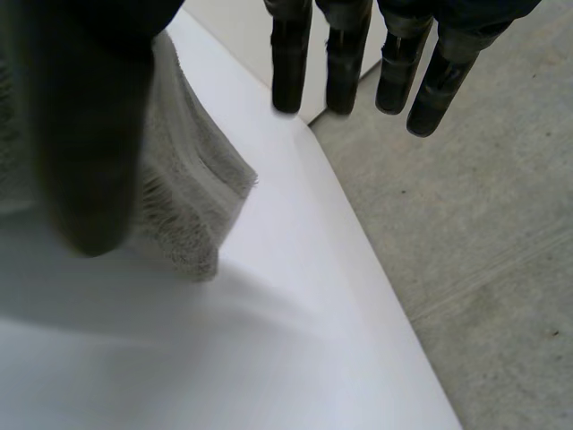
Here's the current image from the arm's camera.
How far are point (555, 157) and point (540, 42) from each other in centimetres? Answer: About 23.5cm
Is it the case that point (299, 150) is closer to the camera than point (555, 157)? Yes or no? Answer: No
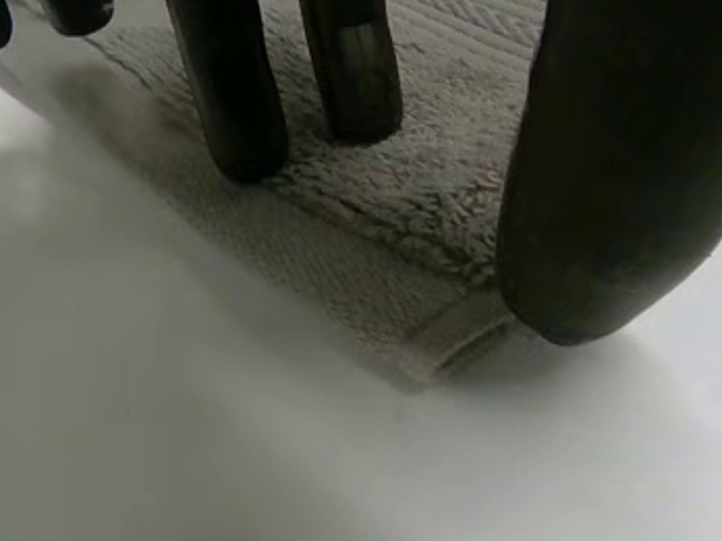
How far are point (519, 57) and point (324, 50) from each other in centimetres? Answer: About 4.5cm
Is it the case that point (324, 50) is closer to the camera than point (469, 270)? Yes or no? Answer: No
